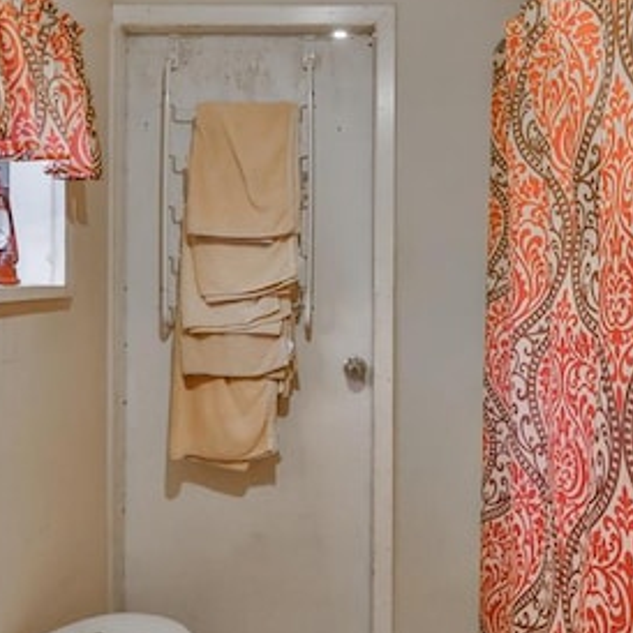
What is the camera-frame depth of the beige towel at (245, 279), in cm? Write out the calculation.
Edge pixels: (179, 285), (297, 285)
Actual size across the view: about 32.2 cm
Size in pixels = 297 - 179 = 118 px
Focal length: about 660 px
Depth = focal length * actual size / size in pixels = 660 * 32.2 / 118 = 180.1 cm
